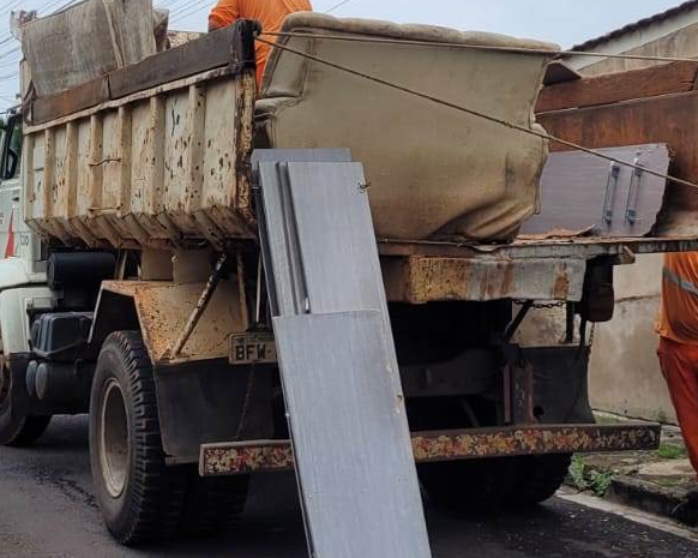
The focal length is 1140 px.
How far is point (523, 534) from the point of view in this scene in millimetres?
5954

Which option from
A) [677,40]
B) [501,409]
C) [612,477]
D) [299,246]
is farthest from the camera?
[677,40]

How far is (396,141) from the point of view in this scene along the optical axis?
16.2ft

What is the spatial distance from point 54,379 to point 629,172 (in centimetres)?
364

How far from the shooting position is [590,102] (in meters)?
6.48

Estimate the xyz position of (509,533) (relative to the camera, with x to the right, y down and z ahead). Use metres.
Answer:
(0.84, 1.33, 5.98)

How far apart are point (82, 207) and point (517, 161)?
2.51 metres

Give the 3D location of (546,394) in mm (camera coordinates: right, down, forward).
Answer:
(987, 576, 5711)

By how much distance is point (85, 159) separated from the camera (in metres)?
6.27

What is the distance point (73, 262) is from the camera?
7.35 metres

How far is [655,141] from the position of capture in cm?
591

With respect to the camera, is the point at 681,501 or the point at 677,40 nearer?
the point at 681,501

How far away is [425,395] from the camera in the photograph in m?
5.46

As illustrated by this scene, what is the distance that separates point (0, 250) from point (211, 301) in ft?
12.4

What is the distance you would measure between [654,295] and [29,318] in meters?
4.71

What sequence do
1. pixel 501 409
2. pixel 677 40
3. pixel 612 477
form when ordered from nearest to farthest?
pixel 501 409 → pixel 612 477 → pixel 677 40

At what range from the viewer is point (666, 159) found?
5773mm

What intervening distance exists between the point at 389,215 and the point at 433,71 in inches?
25.6

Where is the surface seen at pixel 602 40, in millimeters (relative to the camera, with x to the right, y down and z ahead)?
(2107, -1983, 9436)

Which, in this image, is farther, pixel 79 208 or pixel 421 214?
pixel 79 208

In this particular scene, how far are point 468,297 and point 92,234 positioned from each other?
253cm

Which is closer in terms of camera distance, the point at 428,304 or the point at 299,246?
the point at 299,246

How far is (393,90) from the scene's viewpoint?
190 inches
